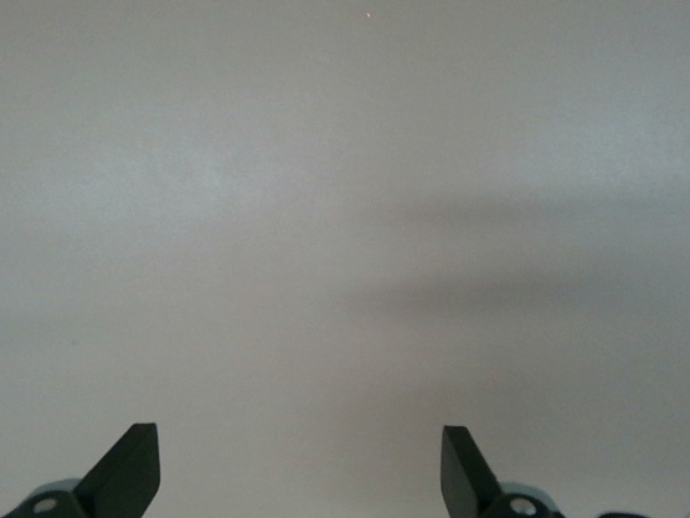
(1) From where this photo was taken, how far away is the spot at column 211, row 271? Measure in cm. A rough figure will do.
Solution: Approximately 55 centimetres.
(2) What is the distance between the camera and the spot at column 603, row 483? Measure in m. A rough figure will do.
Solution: Approximately 0.57 metres.
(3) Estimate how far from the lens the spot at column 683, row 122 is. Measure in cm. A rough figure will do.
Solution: Approximately 52 centimetres.
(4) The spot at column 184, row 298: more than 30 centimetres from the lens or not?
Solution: Yes.
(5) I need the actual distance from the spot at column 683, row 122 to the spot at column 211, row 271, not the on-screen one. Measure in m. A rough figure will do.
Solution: Approximately 0.54 metres.
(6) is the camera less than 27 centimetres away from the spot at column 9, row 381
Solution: No.
